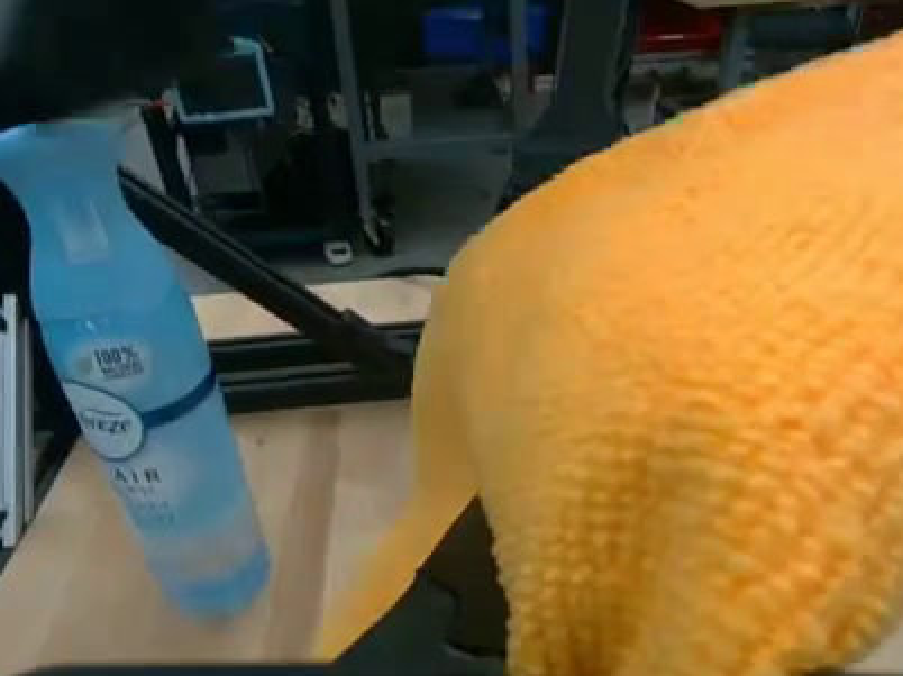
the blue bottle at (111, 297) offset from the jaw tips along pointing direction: 16.6 centimeters
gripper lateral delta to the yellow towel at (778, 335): right by 1.6 centimeters
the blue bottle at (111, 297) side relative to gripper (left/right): left
